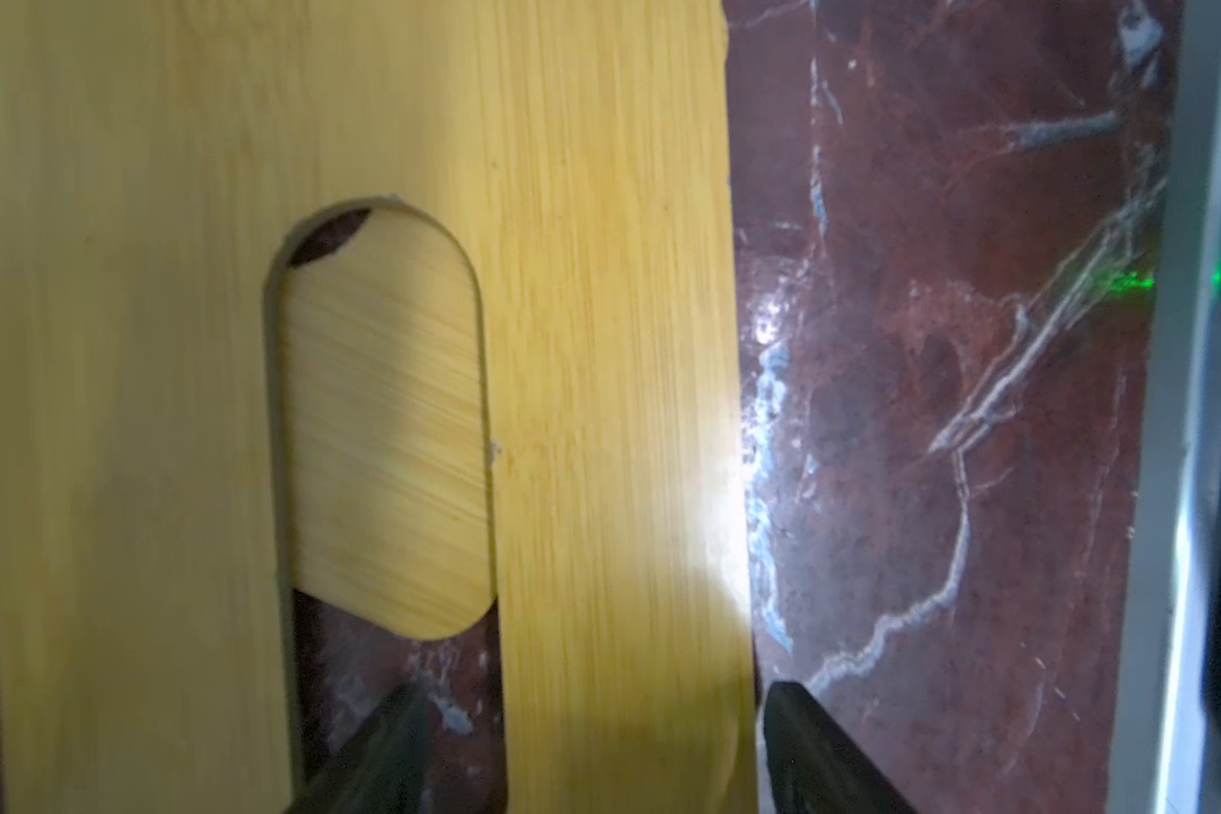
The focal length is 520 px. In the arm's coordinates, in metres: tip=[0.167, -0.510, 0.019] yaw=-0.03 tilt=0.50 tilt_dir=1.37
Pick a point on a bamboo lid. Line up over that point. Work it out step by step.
Bamboo lid: at (617, 266)
Where the gripper would land: (596, 702)
Offset right in the image ≈ 0.004 m
Offset up in the image ≈ 0.075 m
Image right, in the arm's axes = (cos(yaw), sin(yaw)) = (cos(-0.03), sin(-0.03)) = (1.000, -0.030)
Image up, in the arm's axes = (-sin(yaw), cos(yaw)) = (0.030, 1.000)
Move = offset right × image right + offset up × image up = 0.004 × (1.000, -0.030) + 0.075 × (0.030, 1.000) = (0.006, 0.075) m
Target = tip + move = (0.167, -0.510) + (0.006, 0.075) = (0.173, -0.435) m
Length of the move = √(0.006² + 0.075²) = 0.075 m
Lined up before moving (within 0.02 m)? 0.075 ≥ 0.02, so no
